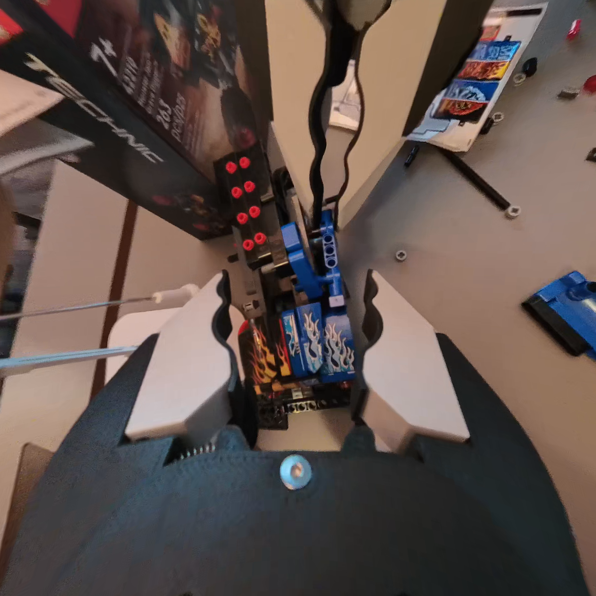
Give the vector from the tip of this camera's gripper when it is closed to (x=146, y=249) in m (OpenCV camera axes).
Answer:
(-0.170, -0.039, 0.128)

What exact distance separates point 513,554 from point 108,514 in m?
0.070

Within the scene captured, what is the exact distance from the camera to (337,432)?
190 mm

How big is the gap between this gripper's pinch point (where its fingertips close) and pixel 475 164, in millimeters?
160

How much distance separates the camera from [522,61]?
185mm

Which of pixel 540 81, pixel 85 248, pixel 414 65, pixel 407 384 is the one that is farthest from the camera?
pixel 85 248

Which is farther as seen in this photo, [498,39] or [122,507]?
[498,39]

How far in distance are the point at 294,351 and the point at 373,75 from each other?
0.438ft

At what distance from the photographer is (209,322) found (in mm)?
93

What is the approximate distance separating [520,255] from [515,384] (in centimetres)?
8.6

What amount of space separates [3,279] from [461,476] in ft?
0.520

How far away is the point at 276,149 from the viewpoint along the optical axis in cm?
24.3

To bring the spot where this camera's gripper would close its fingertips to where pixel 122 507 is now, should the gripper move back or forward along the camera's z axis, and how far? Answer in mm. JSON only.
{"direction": "back", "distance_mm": 107}

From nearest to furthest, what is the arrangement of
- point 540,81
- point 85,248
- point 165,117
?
1. point 165,117
2. point 540,81
3. point 85,248

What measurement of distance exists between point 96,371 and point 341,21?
356 millimetres

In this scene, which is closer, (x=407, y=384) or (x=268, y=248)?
(x=407, y=384)

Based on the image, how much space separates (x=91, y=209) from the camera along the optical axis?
32.1cm

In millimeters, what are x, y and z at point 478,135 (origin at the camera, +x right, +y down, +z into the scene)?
(136, -122, 189)

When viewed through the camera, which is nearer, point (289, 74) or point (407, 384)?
point (407, 384)

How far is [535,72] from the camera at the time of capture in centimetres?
17.9

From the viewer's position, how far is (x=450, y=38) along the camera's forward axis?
3.48 inches

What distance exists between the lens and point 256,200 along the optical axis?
5.97 inches

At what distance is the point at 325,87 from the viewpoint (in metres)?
0.116

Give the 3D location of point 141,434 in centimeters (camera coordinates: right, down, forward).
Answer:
(-3.7, 3.2, 5.9)

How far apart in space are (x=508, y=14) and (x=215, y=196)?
0.847 ft

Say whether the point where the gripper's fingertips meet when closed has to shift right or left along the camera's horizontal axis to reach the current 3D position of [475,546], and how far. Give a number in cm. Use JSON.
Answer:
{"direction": "right", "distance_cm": 2.8}

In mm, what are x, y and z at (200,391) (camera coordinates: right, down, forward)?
(-27, 26, 69)
